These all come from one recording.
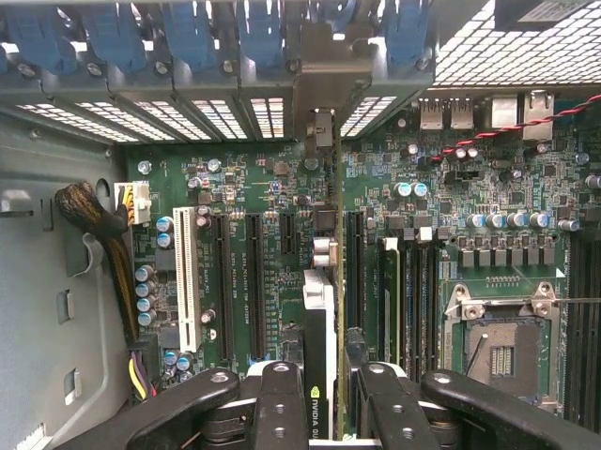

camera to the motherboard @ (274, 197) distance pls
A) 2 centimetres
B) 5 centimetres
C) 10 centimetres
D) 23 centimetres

D

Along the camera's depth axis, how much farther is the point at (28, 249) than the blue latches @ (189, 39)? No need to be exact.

5 centimetres.

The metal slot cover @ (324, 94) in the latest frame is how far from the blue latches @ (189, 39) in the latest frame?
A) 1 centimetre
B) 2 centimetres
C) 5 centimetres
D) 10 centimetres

C

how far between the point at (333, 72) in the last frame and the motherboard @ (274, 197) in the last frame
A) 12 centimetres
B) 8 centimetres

A

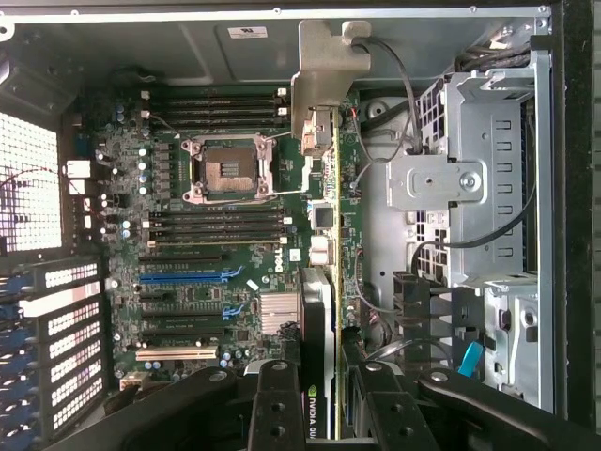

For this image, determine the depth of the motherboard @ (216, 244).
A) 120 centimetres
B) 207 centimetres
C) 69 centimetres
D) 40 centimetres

D

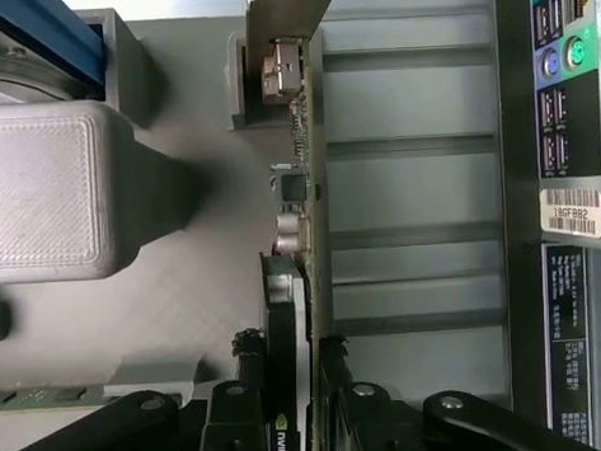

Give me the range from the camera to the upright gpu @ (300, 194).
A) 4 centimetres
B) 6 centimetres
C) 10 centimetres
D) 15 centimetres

D

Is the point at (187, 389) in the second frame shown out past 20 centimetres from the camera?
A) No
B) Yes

A

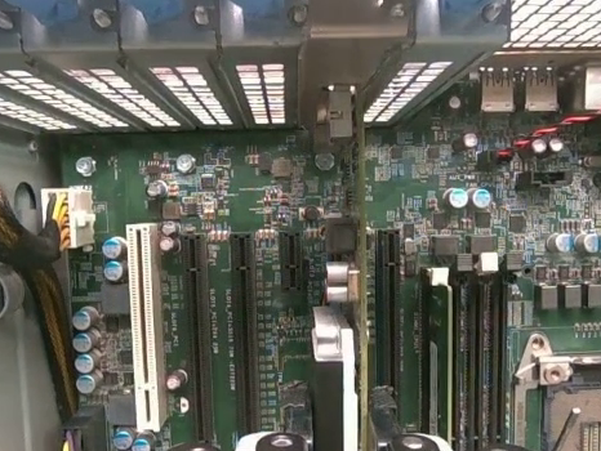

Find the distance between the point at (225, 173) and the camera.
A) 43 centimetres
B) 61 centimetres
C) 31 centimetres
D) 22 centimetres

D

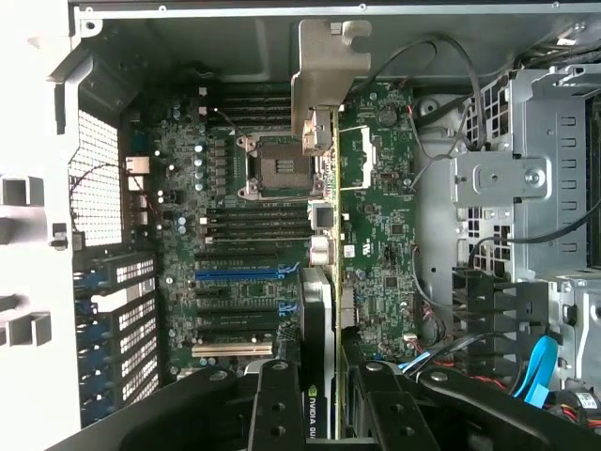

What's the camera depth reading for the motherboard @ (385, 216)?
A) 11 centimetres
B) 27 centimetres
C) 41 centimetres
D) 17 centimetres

C

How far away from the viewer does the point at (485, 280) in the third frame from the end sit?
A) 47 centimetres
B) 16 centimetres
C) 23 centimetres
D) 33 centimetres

C

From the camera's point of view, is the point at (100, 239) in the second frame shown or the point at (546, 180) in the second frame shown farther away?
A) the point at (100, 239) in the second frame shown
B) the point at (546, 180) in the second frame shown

A

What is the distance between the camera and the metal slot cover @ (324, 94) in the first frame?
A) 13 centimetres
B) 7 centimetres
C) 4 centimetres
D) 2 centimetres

A

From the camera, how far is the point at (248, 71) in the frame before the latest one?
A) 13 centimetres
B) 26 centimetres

A

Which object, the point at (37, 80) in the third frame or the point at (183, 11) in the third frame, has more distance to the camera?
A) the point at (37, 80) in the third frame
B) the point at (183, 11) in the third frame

B

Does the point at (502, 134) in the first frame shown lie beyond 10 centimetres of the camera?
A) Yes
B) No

A

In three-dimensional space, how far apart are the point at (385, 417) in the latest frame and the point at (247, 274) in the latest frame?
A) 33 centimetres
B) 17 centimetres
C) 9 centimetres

A

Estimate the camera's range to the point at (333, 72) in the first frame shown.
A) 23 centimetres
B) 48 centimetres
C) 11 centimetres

C

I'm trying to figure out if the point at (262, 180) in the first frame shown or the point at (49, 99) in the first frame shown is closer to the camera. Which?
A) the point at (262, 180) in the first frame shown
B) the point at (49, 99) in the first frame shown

B

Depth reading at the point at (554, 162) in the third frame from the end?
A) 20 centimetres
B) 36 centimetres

A

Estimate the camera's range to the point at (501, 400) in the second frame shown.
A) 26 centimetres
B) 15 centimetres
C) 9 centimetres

C

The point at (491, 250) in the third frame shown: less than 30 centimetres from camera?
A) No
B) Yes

B

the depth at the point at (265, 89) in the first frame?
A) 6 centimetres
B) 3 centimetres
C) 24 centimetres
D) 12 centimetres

D

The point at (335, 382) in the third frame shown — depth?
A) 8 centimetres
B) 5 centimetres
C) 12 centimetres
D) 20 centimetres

C

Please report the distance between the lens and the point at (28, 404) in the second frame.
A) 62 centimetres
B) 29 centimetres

B

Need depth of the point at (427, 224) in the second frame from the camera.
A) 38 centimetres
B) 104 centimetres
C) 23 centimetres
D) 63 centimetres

A

